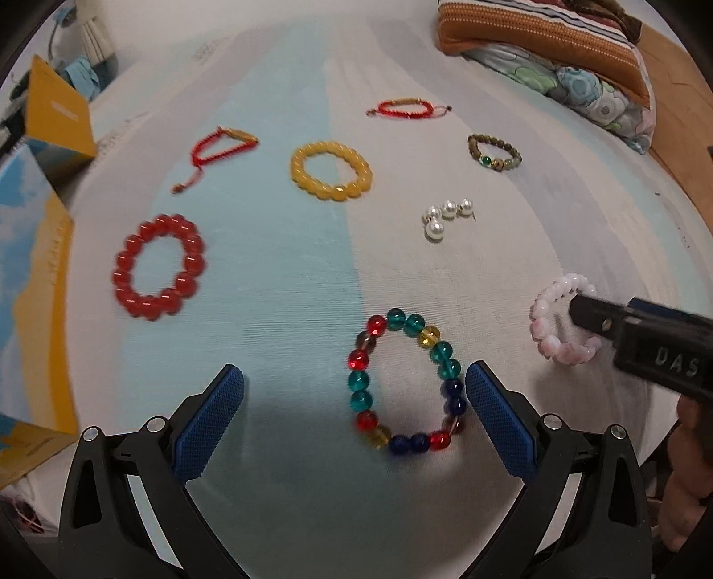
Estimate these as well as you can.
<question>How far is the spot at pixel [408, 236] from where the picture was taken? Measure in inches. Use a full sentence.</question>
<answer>The camera sees the spot at pixel [408, 236] at a depth of 6.2 in.</answer>
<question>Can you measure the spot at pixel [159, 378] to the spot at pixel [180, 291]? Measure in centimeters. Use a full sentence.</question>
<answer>The real-world distance between the spot at pixel [159, 378] and the spot at pixel [180, 291] is approximately 5.0 cm.</answer>
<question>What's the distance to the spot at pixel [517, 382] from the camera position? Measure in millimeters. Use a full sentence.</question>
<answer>The z-distance from the camera to the spot at pixel [517, 382] is 119 mm.</answer>
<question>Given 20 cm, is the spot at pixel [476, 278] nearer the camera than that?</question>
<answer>yes</answer>
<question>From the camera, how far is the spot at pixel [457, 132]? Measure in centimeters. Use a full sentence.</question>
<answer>The distance from the camera to the spot at pixel [457, 132] is 23.0 cm.</answer>
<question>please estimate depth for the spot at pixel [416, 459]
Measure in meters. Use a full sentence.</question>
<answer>Relative to the camera, the spot at pixel [416, 459] sits at a depth of 0.104 m.</answer>
